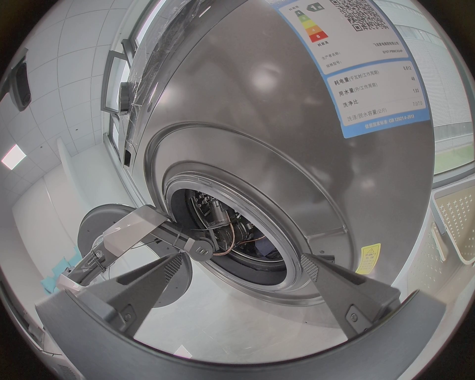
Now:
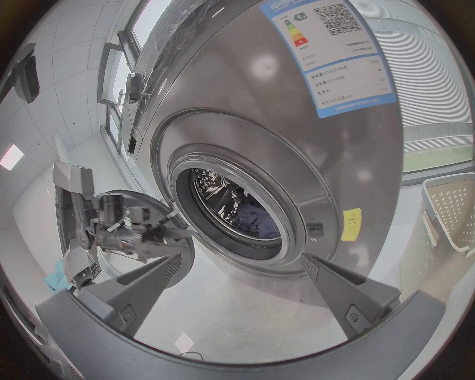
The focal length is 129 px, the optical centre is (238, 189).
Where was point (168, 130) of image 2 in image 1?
[161, 145]
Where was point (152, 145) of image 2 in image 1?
[146, 160]
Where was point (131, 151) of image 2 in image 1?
[127, 164]
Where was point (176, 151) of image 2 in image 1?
[169, 169]
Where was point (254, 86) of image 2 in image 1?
[257, 94]
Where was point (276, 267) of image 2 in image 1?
[279, 292]
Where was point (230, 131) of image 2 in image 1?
[228, 149]
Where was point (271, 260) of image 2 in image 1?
[274, 287]
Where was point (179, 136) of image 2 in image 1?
[172, 152]
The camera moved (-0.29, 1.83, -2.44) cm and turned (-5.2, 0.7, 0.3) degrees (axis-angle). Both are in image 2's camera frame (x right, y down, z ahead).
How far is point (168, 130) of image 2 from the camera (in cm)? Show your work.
In image 1: (161, 145)
Lens distortion: too large to triangulate
Depth by eye ~ 19.2 cm
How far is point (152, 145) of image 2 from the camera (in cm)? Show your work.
In image 1: (146, 160)
Lens distortion: too large to triangulate
Depth by eye ~ 24.3 cm
